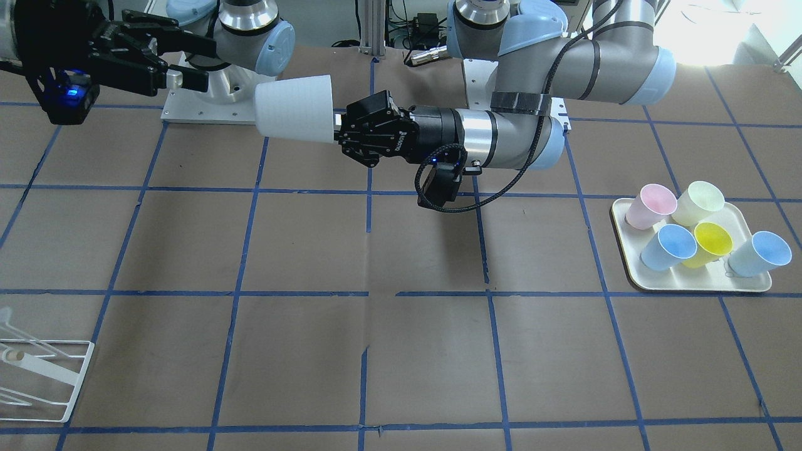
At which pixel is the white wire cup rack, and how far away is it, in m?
(40, 379), 0.744 m
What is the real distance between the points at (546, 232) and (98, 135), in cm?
104.0
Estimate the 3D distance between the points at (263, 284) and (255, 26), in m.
0.500
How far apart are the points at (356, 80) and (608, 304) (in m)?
0.806
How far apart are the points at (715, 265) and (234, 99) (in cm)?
114.4
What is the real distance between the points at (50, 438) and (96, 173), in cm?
53.3
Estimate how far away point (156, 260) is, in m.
0.865
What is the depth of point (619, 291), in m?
0.877
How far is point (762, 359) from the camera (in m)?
0.828
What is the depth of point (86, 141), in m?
0.998
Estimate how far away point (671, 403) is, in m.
0.773
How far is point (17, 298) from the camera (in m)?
0.811
